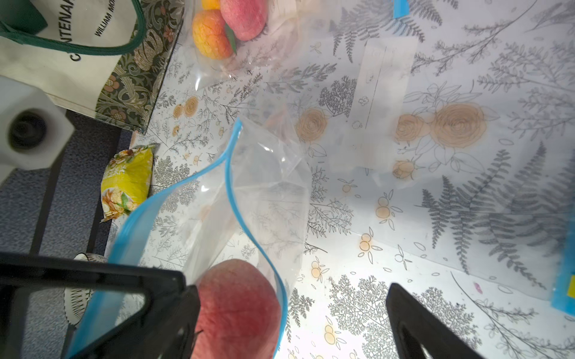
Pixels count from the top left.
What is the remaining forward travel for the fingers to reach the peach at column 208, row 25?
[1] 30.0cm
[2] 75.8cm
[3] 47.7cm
1
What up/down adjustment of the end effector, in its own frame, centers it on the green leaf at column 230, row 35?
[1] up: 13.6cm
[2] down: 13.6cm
1
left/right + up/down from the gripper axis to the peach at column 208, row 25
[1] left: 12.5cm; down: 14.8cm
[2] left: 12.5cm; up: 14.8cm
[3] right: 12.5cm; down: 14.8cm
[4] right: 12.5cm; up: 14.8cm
2
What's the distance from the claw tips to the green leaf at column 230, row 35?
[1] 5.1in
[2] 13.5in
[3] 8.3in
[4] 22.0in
2
